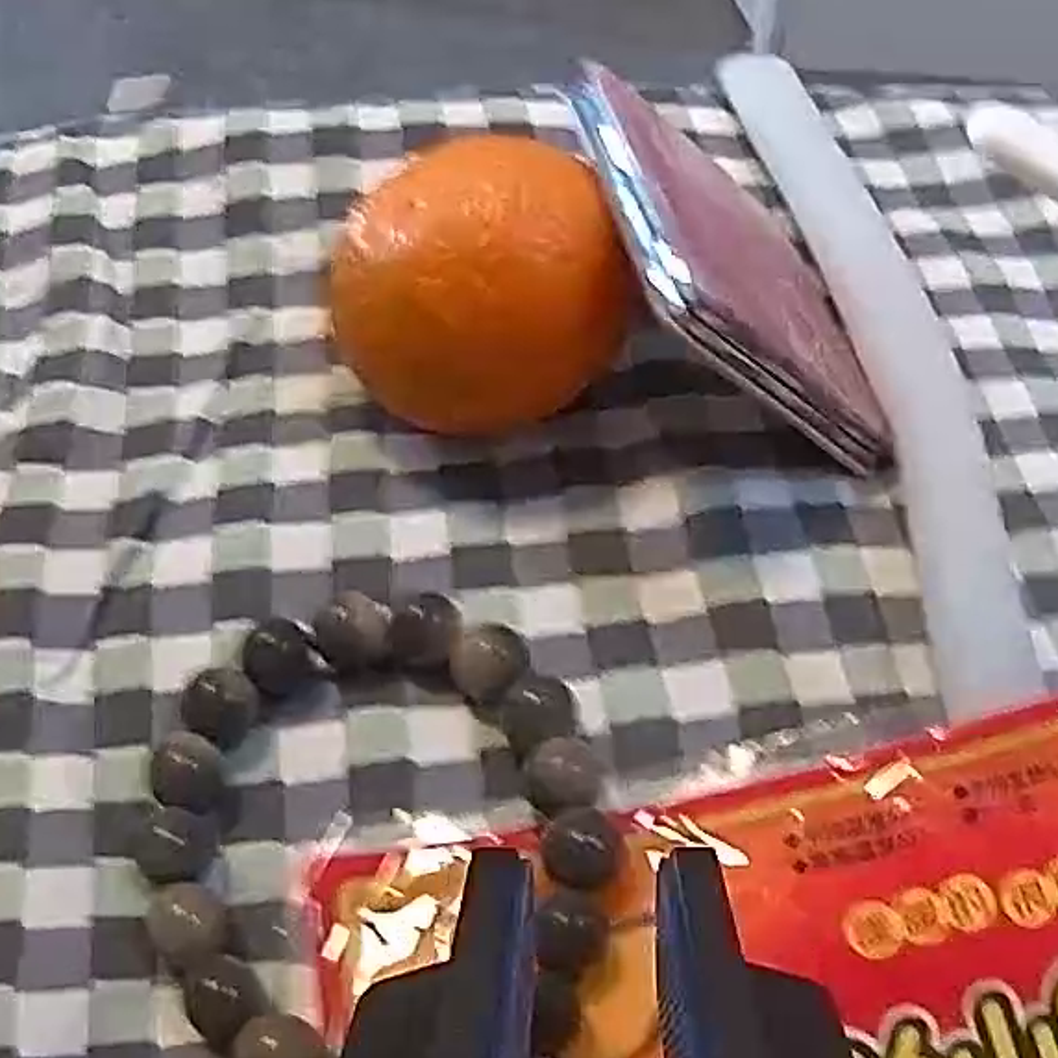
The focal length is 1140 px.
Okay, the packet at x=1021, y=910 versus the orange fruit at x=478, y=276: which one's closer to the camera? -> Comparing how far the packet at x=1021, y=910 and the orange fruit at x=478, y=276 are from the camera, the nearer is the packet.
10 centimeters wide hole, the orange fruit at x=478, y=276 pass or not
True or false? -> True.
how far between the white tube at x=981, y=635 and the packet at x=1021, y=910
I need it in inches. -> The distance from the white tube at x=981, y=635 to the packet at x=1021, y=910 is 1.9 inches.
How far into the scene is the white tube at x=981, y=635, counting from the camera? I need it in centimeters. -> The distance between the lens and the white tube at x=981, y=635 is 17.7 centimeters.
